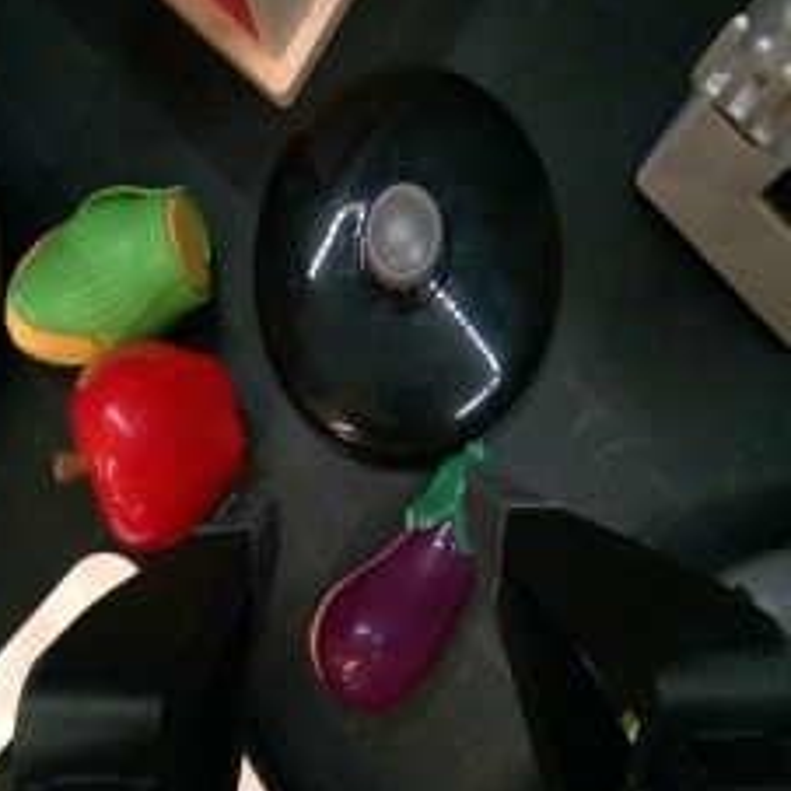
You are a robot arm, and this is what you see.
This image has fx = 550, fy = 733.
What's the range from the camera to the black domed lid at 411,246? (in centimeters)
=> Roughly 18.4 centimeters.
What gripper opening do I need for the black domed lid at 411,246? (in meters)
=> Somewhere near 0.111 meters.
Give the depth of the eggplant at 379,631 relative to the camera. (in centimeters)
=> Estimated at 17.8 centimeters.
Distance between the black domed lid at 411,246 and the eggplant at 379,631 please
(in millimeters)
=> 96 millimeters
